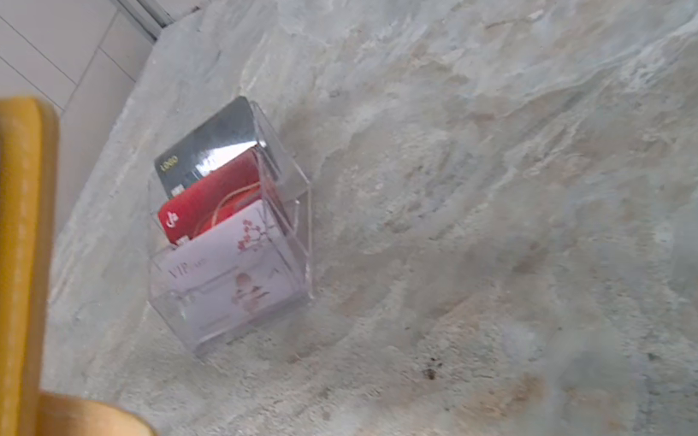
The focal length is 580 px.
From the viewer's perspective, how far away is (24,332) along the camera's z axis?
0.242 ft

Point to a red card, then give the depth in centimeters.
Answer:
(207, 203), 38.4 centimeters

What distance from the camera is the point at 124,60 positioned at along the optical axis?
2.601 feet

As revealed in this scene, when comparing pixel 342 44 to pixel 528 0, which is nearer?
pixel 528 0

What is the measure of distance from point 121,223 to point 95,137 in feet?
0.81

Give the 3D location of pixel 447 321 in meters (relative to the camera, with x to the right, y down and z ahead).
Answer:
(0.046, 0.050, 0.295)

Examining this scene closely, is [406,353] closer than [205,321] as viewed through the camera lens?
Yes

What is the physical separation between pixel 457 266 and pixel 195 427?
187 millimetres

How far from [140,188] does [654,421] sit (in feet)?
1.60

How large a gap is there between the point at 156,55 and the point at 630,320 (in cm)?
64.5

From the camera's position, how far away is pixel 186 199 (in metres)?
0.39

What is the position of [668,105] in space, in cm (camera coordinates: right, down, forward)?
(13.7, -4.2, 30.2)

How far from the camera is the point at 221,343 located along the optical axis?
0.38 meters

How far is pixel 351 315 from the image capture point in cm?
33.0

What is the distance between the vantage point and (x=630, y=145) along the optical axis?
0.30m

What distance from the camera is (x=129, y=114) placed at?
698 mm

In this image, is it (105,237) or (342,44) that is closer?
(342,44)

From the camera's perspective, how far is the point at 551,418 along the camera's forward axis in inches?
9.52
